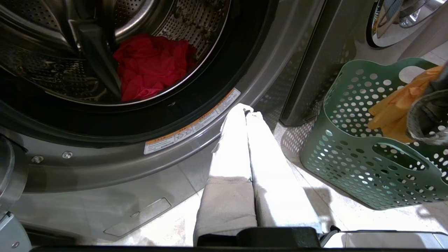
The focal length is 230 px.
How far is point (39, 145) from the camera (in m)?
0.323
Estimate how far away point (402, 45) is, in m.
0.705
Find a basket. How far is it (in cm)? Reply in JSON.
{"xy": [349, 150], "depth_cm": 56.2}
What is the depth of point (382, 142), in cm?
47.8
